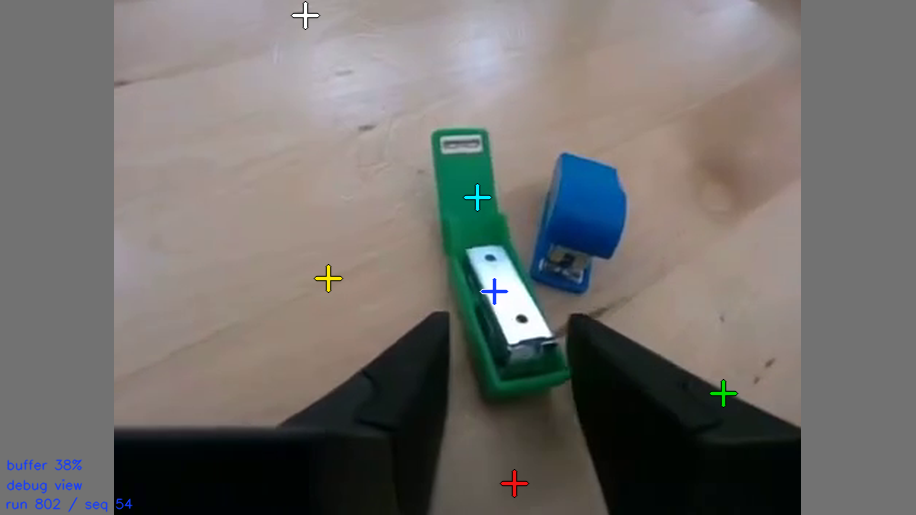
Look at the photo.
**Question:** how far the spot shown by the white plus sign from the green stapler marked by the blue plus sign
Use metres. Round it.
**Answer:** 0.14

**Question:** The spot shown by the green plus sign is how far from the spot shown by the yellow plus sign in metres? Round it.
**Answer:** 0.09

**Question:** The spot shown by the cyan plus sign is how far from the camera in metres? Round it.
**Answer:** 0.12

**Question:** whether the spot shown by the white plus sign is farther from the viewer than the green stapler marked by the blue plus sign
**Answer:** Yep.

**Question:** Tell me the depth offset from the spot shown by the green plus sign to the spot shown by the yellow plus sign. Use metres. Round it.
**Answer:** 0.05

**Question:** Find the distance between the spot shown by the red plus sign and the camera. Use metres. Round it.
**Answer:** 0.10

